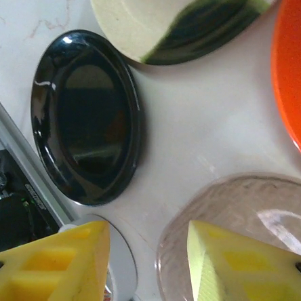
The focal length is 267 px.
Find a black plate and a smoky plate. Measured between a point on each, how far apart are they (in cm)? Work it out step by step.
Black plate: at (89, 115), depth ≈ 23.3 cm
Smoky plate: at (268, 220), depth ≈ 15.3 cm
Difference across the image ≈ 13.8 cm
Depth difference = 23.3 - 15.3 = 8.0 cm
Total distance = √(difference across the image² + depth difference²) = √(13.8² + 8.0²) = 16.0 cm
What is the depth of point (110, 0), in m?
0.20
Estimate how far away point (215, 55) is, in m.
0.16
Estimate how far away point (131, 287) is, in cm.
22.8
